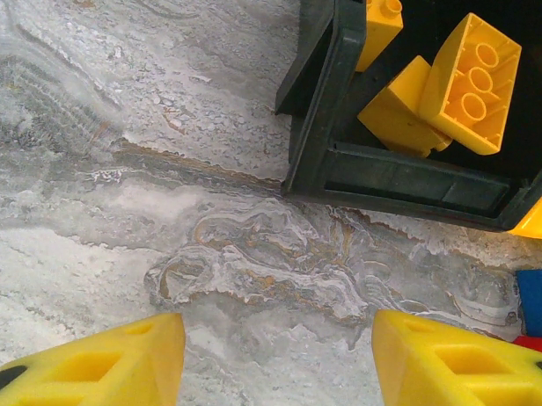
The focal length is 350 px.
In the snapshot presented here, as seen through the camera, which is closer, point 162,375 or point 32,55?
point 162,375

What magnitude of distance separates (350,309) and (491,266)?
0.318ft

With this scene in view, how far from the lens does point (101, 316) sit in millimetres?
137

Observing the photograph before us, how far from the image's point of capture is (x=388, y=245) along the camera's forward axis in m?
0.184

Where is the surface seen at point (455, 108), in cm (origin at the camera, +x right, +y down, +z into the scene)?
(8.0, -4.1, 14.7)

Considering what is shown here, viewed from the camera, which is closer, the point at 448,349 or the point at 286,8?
the point at 448,349

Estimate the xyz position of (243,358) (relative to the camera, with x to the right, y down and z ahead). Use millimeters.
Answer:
(-12, 67, 149)

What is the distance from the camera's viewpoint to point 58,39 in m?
0.160

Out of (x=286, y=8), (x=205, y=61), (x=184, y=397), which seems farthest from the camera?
(x=286, y=8)

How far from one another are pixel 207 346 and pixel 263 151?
0.095 metres

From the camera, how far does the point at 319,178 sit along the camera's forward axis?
139mm

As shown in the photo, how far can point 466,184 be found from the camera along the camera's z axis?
154mm

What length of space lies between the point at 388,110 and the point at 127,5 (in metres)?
0.144

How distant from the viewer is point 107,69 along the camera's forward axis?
0.536 ft

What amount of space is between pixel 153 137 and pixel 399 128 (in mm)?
124

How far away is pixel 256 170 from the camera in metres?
0.173

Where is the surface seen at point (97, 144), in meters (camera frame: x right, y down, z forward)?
(-0.078, -0.026, 0.153)

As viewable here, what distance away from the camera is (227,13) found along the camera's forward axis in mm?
191

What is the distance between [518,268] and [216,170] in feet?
0.619

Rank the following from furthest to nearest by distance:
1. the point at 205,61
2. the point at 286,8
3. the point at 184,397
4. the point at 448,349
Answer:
the point at 286,8 → the point at 205,61 → the point at 184,397 → the point at 448,349

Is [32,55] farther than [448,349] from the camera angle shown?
Yes

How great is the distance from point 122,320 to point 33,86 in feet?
0.361

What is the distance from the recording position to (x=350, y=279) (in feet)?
0.566
